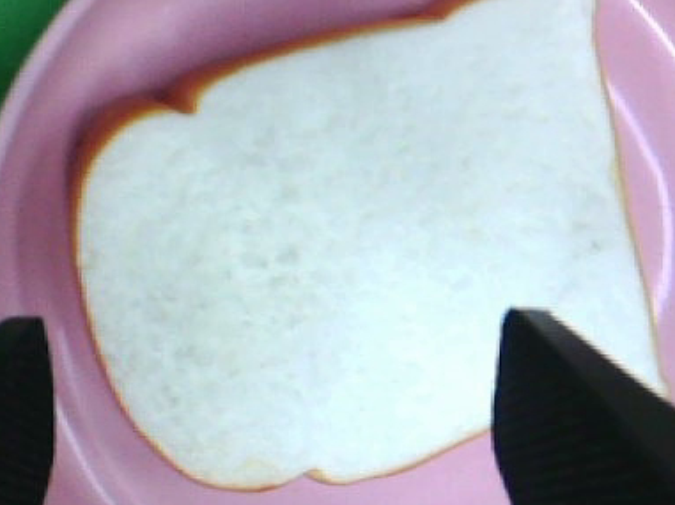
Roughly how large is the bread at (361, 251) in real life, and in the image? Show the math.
True span: about 12.7 cm
Edges: (90, 329), (617, 179)
Apparent span = sqrt((617 - 90)^2 + (329 - 179)^2) = 548 px
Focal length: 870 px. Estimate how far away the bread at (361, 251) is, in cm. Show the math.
Distance = focal length * true span / apparent span = 870 * 12.7 / 548 = 20.2 cm
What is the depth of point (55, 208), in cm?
19.3
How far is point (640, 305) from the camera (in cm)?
21.3
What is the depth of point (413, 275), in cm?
20.2
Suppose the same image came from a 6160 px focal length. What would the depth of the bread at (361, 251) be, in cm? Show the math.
Distance = focal length * true span / apparent span = 6160 * 12.7 / 548 = 142.8 cm
